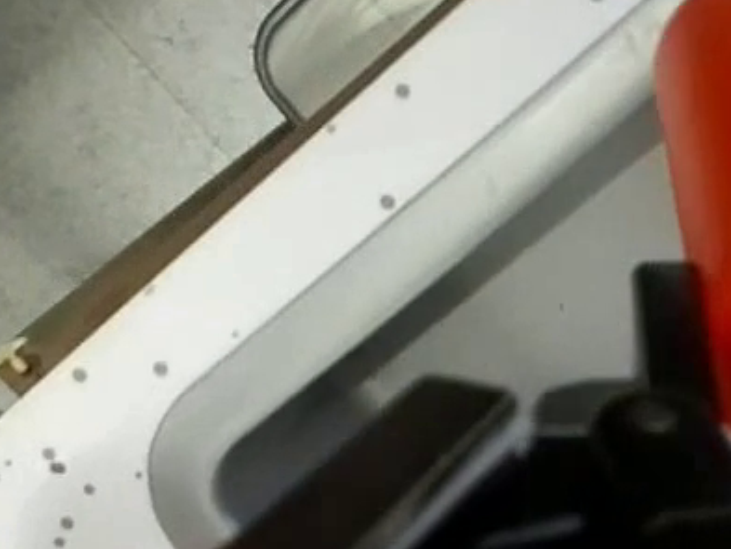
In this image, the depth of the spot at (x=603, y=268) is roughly 34.1 cm.
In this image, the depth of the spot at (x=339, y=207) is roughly 28.2 cm.
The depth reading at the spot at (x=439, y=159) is 27.3 cm.
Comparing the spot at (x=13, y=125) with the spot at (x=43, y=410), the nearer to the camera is the spot at (x=43, y=410).
